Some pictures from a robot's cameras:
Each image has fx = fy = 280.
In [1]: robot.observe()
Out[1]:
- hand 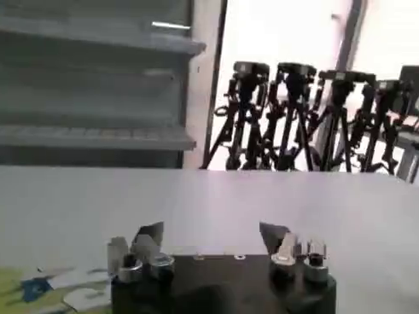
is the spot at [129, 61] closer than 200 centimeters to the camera Yes
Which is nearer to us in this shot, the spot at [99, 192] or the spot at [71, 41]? The spot at [99, 192]
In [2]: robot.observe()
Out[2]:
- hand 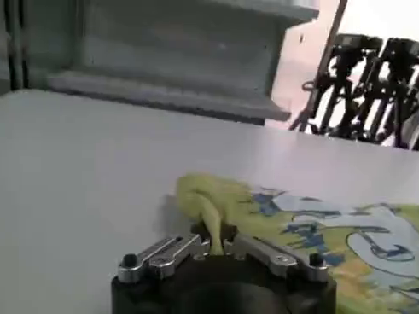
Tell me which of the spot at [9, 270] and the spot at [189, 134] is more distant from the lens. The spot at [189, 134]
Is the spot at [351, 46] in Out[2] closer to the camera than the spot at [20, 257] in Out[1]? No
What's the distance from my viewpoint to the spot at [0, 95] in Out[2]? 125.5 centimeters
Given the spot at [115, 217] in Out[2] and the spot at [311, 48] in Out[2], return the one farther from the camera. The spot at [311, 48] in Out[2]
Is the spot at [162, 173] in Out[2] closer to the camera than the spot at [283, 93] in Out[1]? Yes
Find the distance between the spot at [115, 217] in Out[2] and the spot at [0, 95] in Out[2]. 139.3 centimeters
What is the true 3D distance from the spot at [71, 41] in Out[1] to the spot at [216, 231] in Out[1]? 117.6 centimeters
